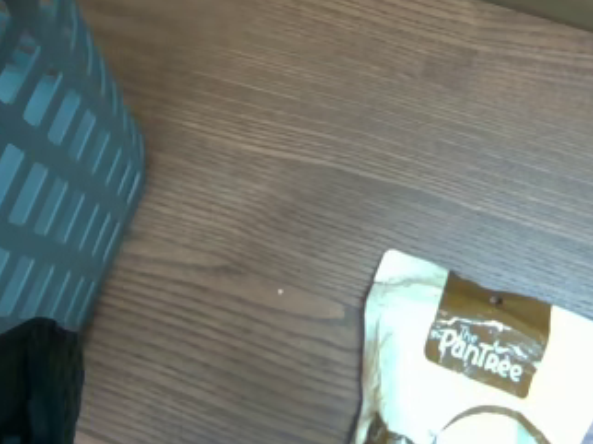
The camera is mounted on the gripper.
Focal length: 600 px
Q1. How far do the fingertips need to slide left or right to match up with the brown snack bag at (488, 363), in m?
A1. right: 0.076 m

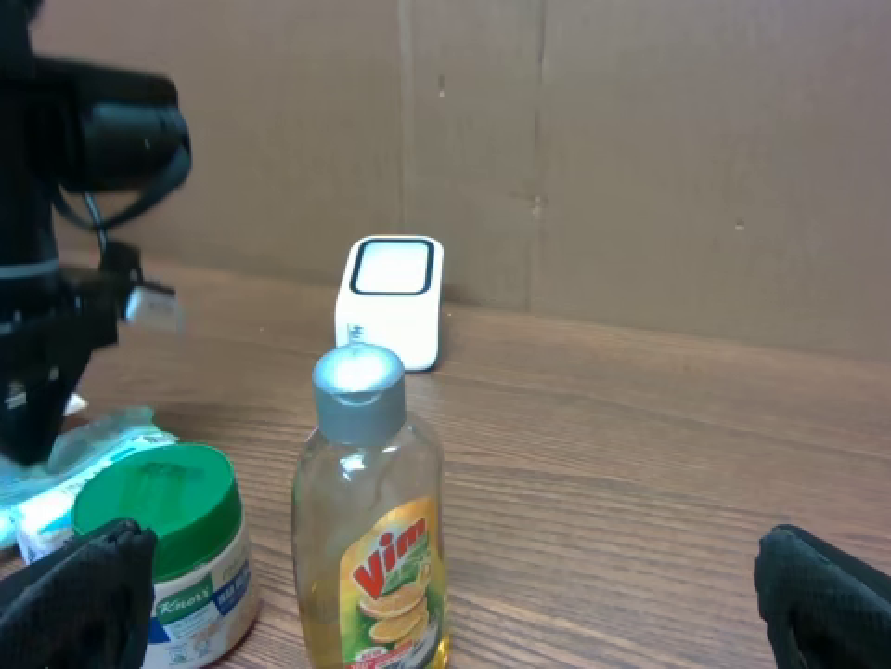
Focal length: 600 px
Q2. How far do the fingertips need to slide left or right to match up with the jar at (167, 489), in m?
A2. left: 0.133 m

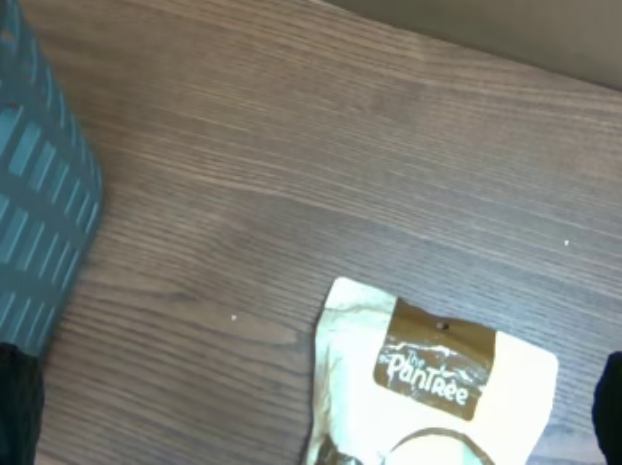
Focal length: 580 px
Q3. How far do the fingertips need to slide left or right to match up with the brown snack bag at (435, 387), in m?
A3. right: 0.076 m

